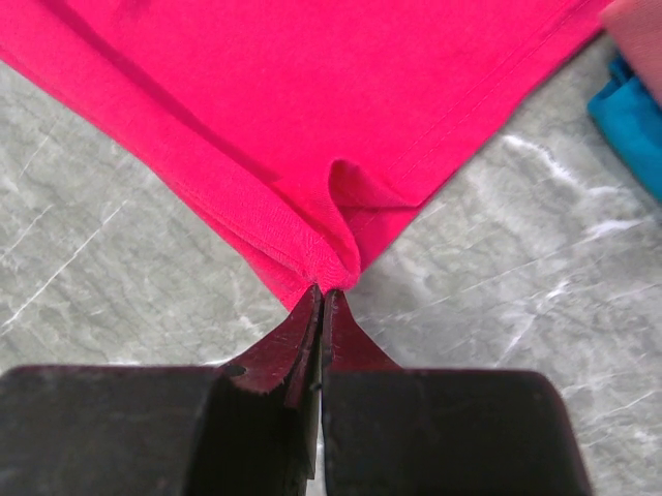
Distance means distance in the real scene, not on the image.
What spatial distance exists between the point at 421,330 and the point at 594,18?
13.9 cm

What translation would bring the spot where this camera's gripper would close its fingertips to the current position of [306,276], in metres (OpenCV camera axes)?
(-0.008, -0.006, 0.012)

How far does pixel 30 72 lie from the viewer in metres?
0.170

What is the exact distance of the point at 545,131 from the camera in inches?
6.43

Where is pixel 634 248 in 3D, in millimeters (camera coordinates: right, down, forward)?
(124, 1, 169)

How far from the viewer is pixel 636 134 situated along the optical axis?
14.4cm

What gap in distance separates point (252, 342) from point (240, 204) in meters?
0.064

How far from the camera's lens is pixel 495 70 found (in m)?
0.156

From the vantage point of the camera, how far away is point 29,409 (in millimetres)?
32

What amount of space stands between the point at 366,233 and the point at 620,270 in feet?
0.356

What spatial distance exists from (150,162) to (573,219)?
0.179 metres

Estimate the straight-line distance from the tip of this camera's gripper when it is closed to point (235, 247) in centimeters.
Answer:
5.2

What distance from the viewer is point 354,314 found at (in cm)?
18.1

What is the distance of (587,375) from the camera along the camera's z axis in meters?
0.179

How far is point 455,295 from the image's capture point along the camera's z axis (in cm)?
17.7

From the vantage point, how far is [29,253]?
185 mm

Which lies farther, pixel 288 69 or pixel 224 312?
pixel 224 312

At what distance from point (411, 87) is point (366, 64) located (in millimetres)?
20

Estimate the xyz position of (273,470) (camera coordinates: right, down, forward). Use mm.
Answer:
(-9, 33, 58)

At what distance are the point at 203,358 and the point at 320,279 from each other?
0.079 meters

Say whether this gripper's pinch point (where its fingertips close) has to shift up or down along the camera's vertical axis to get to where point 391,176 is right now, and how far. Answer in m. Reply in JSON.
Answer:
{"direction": "up", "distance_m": 0.047}

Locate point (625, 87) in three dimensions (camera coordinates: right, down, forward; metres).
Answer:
(0.098, -0.054, 0.138)

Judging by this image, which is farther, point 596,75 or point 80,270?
point 80,270

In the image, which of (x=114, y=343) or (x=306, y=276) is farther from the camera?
(x=114, y=343)

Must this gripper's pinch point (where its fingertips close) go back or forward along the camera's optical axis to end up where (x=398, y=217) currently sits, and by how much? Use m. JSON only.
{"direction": "forward", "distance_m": 0.022}
